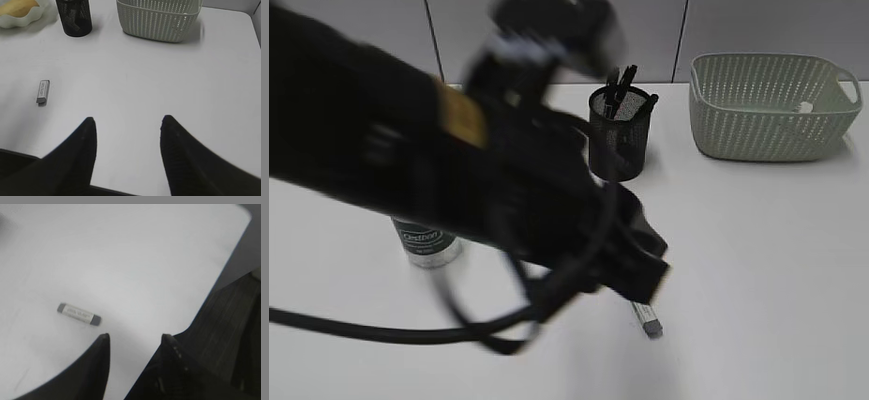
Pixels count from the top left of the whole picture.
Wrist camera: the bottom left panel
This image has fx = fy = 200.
**Do we move right or left to line up with the eraser seen at (79, 314)?**
Left.

**Robot self-check: advance 20 centimeters in gripper direction; still short of the eraser seen at (79, 314)? True or false?**
False.

